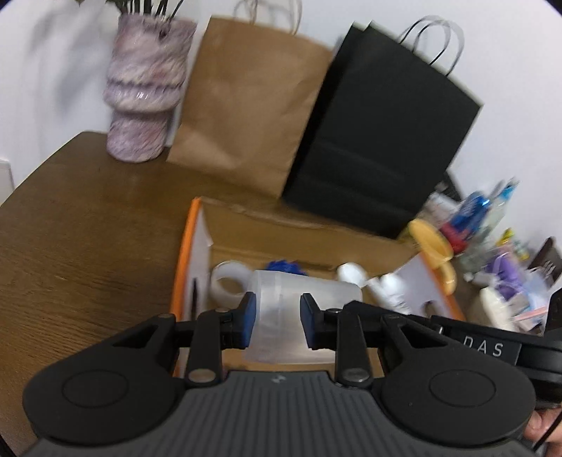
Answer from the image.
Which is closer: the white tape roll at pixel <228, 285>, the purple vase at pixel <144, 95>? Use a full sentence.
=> Out of the white tape roll at pixel <228, 285> and the purple vase at pixel <144, 95>, closest to the camera is the white tape roll.
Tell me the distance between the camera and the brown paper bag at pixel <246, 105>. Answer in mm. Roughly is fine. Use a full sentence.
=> Measured from the camera, the brown paper bag at pixel <246, 105> is 372 mm away.
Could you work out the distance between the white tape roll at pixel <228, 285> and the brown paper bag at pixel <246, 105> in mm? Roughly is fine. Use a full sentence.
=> The actual distance between the white tape roll at pixel <228, 285> and the brown paper bag at pixel <246, 105> is close to 276 mm.
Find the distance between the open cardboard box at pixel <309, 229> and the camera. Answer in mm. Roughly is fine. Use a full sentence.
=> In camera coordinates, the open cardboard box at pixel <309, 229> has a depth of 313 mm.
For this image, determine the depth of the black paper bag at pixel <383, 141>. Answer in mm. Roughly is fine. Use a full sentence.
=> The black paper bag at pixel <383, 141> appears at a camera distance of 373 mm.
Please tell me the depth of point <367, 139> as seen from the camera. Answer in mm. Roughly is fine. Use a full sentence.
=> By my estimate, point <367, 139> is 373 mm from the camera.
